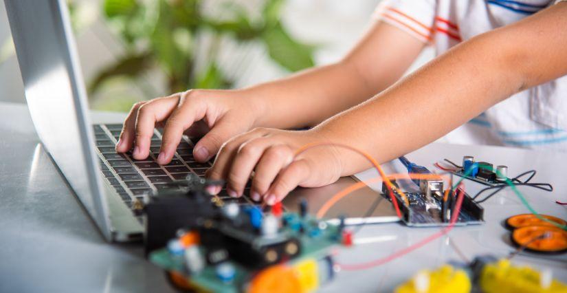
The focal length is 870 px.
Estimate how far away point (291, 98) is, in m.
0.81
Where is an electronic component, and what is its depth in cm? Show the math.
Pixel: (434, 212)
Opposite edges: (382, 194), (483, 216)
Apparent size = sqrt((483 - 382)**2 + (216 - 194)**2) = 103 px
True size ~ 7.0 cm
Distance = focal length * true size / apparent size = 870 * 7.0 / 103 = 59.1 cm
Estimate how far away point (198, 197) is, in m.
0.50
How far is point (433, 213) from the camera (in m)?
0.59
